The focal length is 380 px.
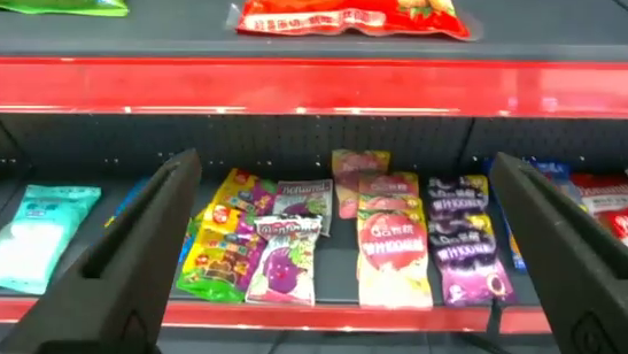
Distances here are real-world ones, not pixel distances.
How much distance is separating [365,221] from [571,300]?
555 mm

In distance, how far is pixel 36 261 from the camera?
24.46 inches

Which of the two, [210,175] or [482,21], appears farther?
[210,175]

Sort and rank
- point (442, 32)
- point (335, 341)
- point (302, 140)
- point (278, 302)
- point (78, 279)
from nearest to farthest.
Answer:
1. point (78, 279)
2. point (442, 32)
3. point (278, 302)
4. point (302, 140)
5. point (335, 341)

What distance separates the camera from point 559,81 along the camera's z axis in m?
0.276

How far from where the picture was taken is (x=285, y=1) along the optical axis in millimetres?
293

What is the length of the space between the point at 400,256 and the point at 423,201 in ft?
0.470

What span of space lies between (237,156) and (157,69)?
0.483 meters

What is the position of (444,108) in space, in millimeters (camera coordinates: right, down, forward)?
(98, -51, 285)

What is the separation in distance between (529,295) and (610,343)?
0.601 m

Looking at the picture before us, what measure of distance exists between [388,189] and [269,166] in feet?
0.799

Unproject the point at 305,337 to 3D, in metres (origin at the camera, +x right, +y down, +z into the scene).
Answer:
(-0.020, 0.385, 0.905)

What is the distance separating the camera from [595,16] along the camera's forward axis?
1.064ft

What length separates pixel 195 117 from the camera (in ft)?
2.309

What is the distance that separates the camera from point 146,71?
0.928 ft

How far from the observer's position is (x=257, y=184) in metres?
0.736

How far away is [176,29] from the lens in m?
0.308

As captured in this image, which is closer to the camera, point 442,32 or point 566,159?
point 442,32

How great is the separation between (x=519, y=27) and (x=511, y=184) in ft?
0.828

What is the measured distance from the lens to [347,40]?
0.288m

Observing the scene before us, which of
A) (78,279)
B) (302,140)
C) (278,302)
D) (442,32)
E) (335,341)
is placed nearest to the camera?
(78,279)

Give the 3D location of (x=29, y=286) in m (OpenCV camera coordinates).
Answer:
(-0.450, 0.174, 0.601)

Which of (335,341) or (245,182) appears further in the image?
(335,341)
